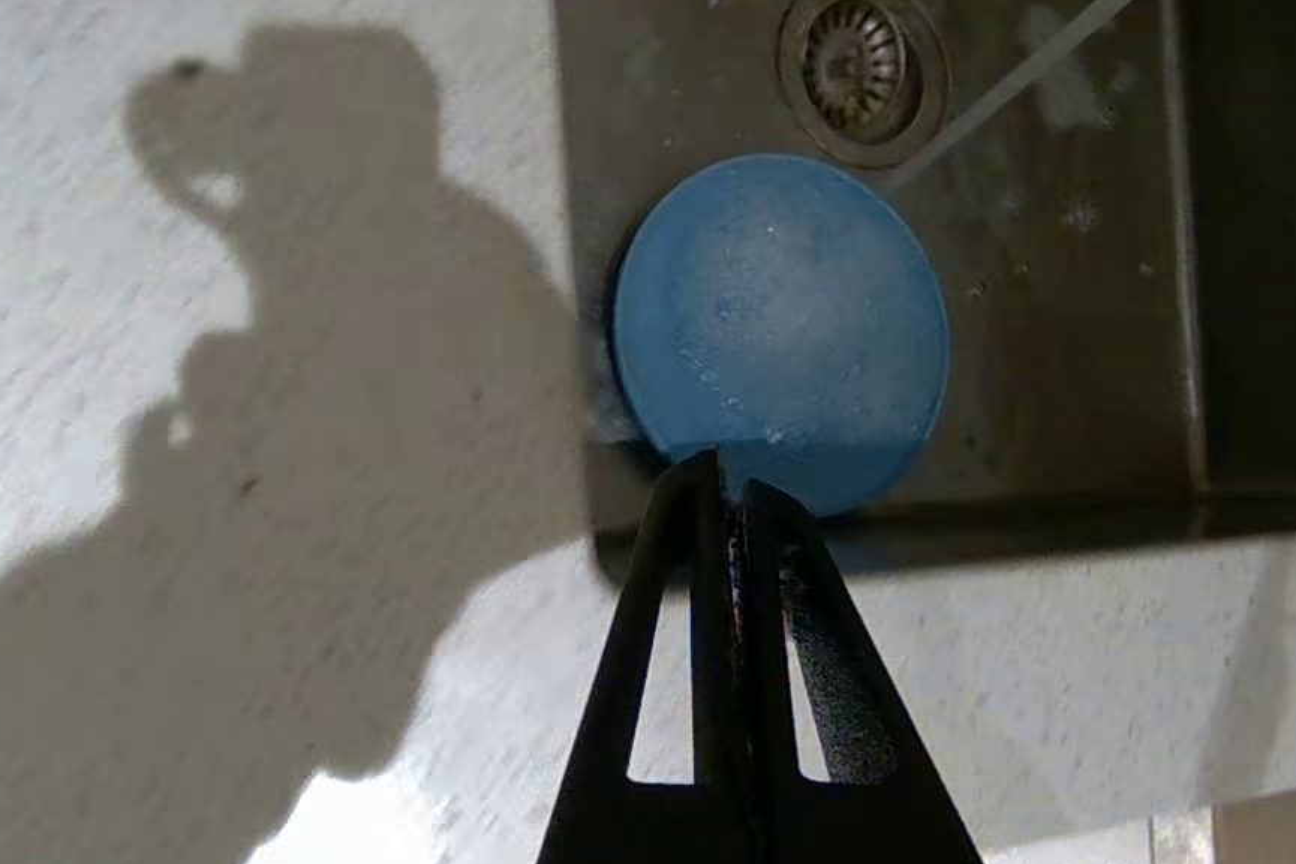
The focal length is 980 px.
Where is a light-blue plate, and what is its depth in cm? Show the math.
Location: (781, 331)
Endpoints: (614, 278), (947, 376)
Apparent size = √((947 - 614)² + (376 - 278)²) = 347 px
True size ≈ 20.0 cm
Distance from the camera = focal length · true size / apparent size = 980 · 20.0 / 347 = 56.5 cm
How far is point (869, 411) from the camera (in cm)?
55.2
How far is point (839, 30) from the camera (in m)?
0.583
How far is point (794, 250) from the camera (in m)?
0.541
